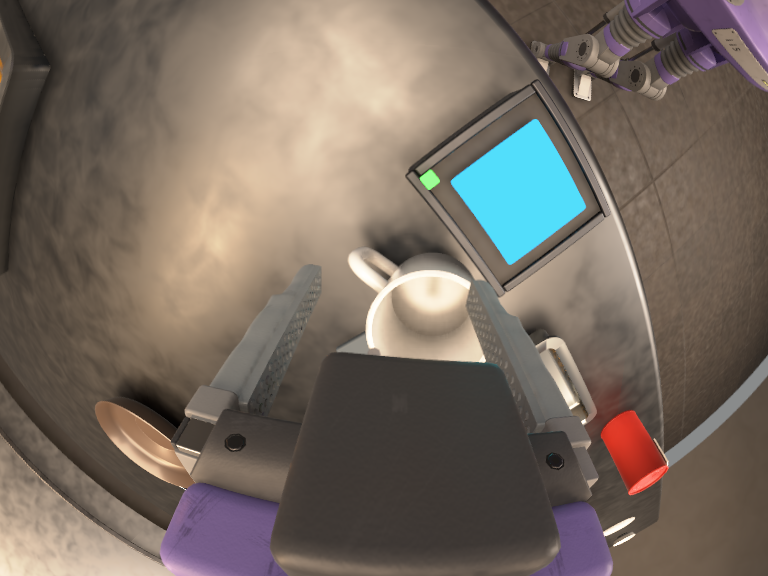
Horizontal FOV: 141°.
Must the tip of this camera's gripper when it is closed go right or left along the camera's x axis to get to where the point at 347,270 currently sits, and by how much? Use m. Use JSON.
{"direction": "left", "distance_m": 0.041}

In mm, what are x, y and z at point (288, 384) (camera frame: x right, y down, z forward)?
(-121, 122, 369)

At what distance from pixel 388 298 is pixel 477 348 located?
9.4 centimetres

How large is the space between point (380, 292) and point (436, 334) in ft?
0.374

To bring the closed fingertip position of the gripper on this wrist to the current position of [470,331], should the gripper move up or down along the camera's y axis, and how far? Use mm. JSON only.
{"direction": "down", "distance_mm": 39}

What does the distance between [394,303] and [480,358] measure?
11.1 cm

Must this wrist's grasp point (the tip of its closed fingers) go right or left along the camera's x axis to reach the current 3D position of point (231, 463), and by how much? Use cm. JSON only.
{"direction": "left", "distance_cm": 3.5}

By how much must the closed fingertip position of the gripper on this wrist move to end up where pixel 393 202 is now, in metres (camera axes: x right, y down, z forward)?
(0.002, -0.074, 0.097)

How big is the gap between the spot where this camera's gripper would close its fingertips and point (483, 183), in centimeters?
9.8

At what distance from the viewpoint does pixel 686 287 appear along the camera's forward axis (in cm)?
121.9

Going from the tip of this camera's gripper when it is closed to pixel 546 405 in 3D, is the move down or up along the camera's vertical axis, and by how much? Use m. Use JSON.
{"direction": "down", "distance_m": 0.037}

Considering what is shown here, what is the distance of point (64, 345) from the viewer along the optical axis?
0.386m

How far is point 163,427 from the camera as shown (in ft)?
1.264

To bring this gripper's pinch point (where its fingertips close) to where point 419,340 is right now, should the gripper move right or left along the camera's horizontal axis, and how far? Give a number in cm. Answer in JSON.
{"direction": "right", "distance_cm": 2.7}

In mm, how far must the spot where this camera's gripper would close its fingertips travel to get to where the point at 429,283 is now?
124

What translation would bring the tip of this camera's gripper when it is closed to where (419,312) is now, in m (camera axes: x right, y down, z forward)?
(0.028, 0.024, 0.128)

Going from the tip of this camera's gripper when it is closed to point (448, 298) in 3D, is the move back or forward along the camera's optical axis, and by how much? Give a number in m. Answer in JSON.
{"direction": "forward", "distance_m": 0.119}

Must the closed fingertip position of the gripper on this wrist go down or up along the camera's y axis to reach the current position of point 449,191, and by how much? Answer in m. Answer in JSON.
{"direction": "up", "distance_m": 0.068}

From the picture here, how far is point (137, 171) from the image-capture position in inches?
9.83

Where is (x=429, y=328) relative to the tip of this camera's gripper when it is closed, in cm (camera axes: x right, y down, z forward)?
(3.8, 4.0, 13.0)
